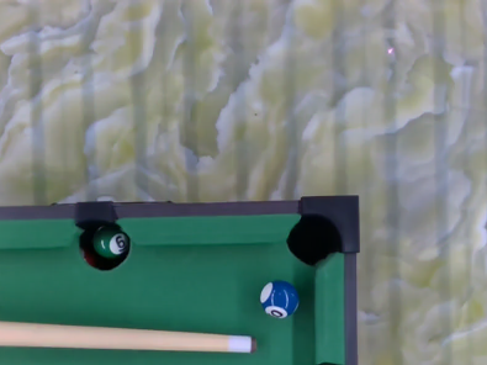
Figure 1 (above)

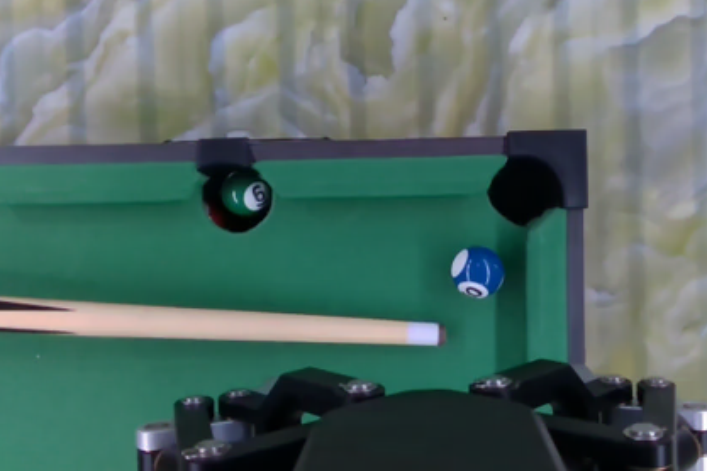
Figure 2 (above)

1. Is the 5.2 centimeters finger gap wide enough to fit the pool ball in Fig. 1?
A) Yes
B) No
A
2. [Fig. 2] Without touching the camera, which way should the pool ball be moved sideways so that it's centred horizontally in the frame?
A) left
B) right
A
